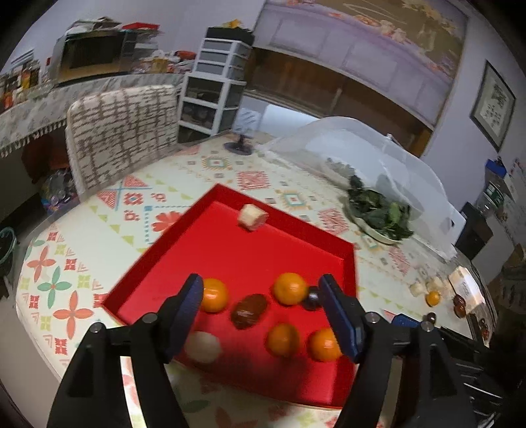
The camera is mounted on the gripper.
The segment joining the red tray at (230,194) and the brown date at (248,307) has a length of 178 mm.
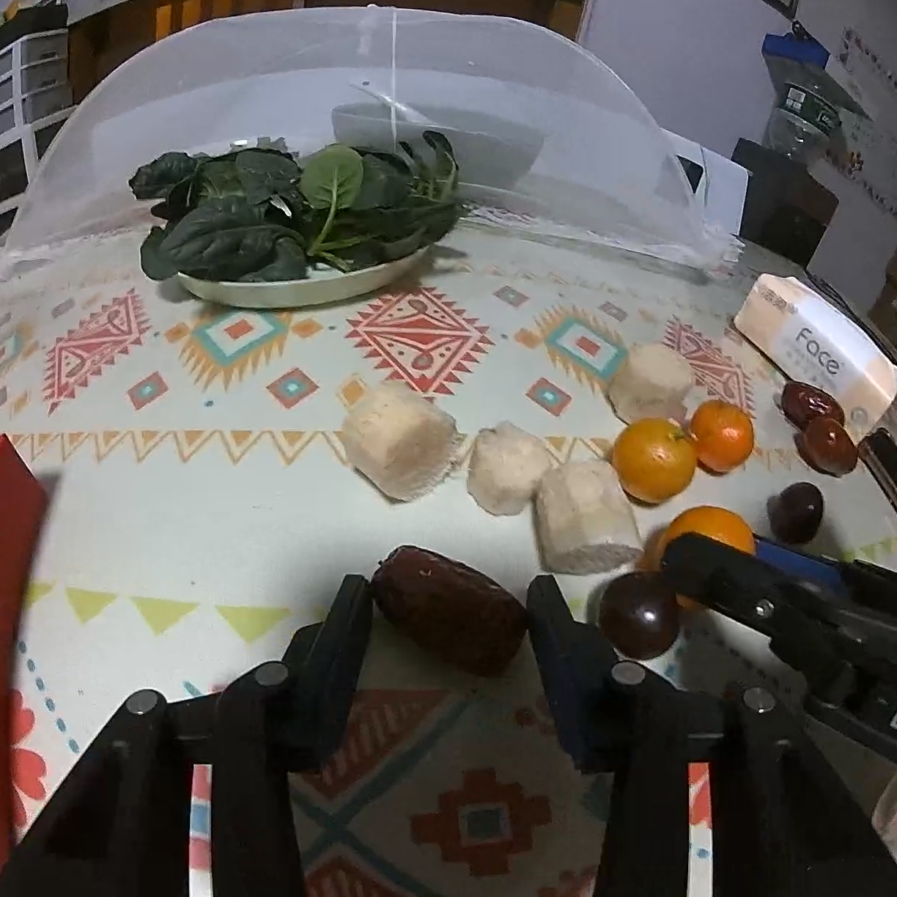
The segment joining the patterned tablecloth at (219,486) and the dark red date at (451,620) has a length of 96 mm.
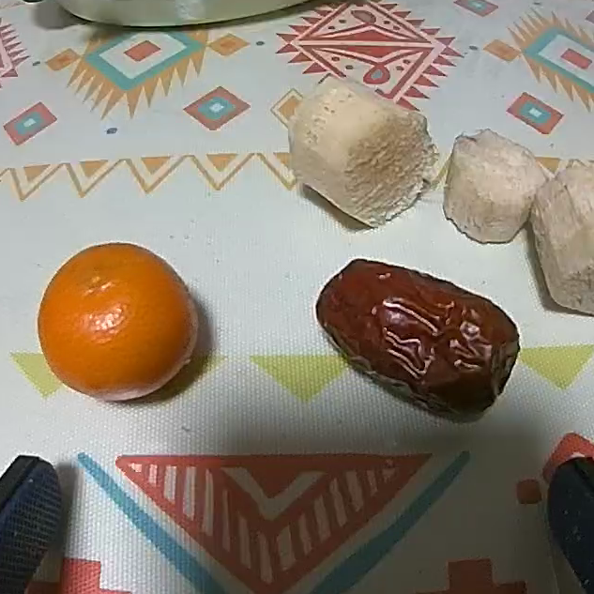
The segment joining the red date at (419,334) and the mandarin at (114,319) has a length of 59 mm.
